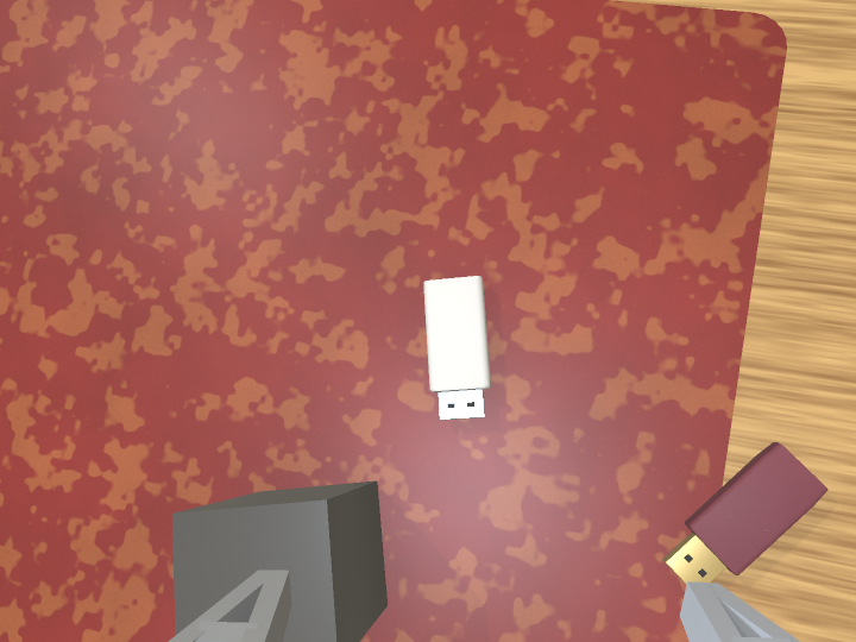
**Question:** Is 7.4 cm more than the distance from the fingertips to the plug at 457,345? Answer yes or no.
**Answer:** No.

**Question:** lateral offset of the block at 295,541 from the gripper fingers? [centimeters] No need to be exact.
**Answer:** Probably 4 cm to the left.

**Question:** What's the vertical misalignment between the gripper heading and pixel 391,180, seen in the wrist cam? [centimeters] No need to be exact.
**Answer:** 4 cm up.

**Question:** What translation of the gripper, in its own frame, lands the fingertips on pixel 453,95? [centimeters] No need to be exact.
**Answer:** The fingertips need to go 0 cm to the left, 7 cm up and 16 cm forward.

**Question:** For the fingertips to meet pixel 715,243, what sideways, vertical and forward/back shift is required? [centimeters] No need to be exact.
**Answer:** 8 cm to the right, 3 cm up and 12 cm forward in the gripper frame.

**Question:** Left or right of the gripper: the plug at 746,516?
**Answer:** It's right for the plug at 746,516.

